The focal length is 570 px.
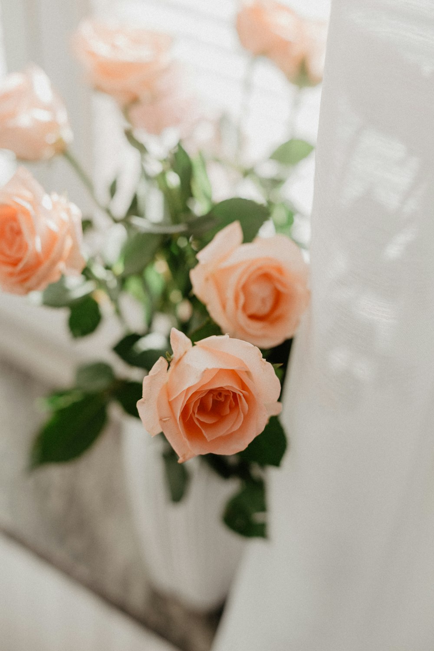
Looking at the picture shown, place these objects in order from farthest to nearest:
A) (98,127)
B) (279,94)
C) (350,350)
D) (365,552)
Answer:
(98,127) > (279,94) > (365,552) > (350,350)

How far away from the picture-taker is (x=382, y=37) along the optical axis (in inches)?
12.9

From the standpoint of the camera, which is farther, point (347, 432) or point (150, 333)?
point (150, 333)

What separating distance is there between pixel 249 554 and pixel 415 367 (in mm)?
330

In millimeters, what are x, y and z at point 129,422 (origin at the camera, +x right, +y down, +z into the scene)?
(-114, 126, 738)

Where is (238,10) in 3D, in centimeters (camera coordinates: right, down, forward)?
(2, -31, 55)

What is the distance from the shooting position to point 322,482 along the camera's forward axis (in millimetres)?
488

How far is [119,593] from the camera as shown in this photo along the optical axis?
0.95 meters

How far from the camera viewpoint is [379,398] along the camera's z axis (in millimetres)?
426

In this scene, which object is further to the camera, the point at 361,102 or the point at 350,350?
the point at 350,350

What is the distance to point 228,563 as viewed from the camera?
2.78 feet

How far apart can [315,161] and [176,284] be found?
8.8 inches

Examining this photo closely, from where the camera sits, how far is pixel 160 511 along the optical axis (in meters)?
0.75

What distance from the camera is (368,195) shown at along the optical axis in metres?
0.36

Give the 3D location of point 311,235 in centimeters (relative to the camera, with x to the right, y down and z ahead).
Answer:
(7, -7, 42)

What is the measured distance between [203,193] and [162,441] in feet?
0.89

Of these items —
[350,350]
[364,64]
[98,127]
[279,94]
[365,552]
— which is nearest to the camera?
[364,64]

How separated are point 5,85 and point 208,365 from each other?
35cm

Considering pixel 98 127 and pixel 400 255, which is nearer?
pixel 400 255

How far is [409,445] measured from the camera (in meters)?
0.45

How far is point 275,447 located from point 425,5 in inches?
11.9

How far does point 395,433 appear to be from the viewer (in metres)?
0.44
